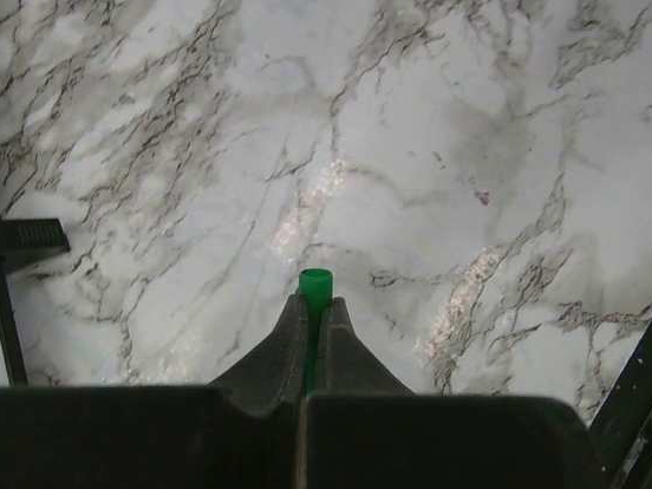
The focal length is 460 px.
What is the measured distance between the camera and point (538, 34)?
0.261m

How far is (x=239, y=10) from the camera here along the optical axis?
0.244 metres

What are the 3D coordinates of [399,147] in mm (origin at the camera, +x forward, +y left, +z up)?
(237, -38, 50)

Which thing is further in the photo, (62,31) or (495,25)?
(495,25)

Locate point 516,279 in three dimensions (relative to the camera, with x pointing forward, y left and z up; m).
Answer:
(0.229, -0.096, -0.018)

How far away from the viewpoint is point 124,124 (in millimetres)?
224

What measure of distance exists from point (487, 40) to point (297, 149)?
0.127m

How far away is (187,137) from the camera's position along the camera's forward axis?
22.6 centimetres

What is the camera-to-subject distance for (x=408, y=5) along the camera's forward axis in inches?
10.06

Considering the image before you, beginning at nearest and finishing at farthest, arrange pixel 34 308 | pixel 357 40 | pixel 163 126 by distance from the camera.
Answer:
1. pixel 34 308
2. pixel 163 126
3. pixel 357 40

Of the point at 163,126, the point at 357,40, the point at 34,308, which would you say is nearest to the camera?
the point at 34,308

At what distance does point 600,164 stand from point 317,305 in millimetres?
197

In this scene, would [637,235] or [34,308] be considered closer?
[34,308]

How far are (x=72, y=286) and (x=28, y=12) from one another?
139 millimetres

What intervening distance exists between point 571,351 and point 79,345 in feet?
0.754

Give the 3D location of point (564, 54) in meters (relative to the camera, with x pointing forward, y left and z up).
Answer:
(0.260, -0.136, 0.109)

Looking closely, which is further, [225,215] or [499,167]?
[499,167]

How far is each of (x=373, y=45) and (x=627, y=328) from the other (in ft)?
0.651

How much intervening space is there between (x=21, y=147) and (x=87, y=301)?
0.262ft

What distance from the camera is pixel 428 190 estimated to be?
0.234 m

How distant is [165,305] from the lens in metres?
0.209

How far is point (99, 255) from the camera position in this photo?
0.210 m

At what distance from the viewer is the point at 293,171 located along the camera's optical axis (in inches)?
8.99
